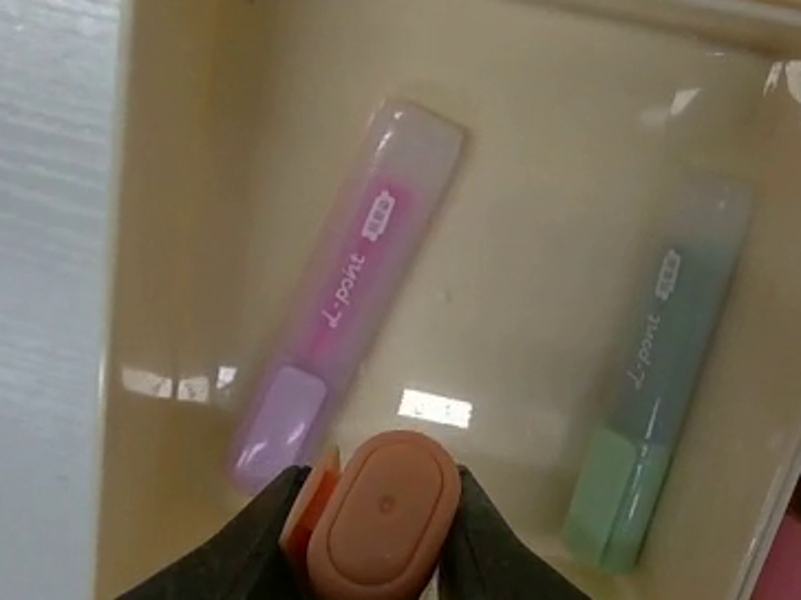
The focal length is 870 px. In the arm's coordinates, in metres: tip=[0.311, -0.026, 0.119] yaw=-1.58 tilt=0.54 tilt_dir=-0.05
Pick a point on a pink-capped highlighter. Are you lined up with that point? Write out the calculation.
Pink-capped highlighter: pixel (396, 186)
Where the gripper would land: (373, 484)
Gap right in the picture ≈ 0.005 m
Gap up in the picture ≈ 0.039 m
Picture right, in the arm's axes = (cos(yaw), sin(yaw)) = (cos(-1.58), sin(-1.58)) = (-0.009, -1.000)
Picture up, in the arm's axes = (-sin(yaw), cos(yaw)) = (1.000, -0.009)
Move = gap right · picture right + gap up · picture up = 0.005 · (-0.009, -1.000) + 0.039 · (1.000, -0.009) = (0.039, -0.005) m
Target = tip + move = (0.311, -0.026) + (0.039, -0.005) = (0.350, -0.031) m
Distance to move = √(0.039² + (-0.005)²) = 0.039 m
Lined up (within 0.02 m)? 0.039 ≥ 0.02, so no
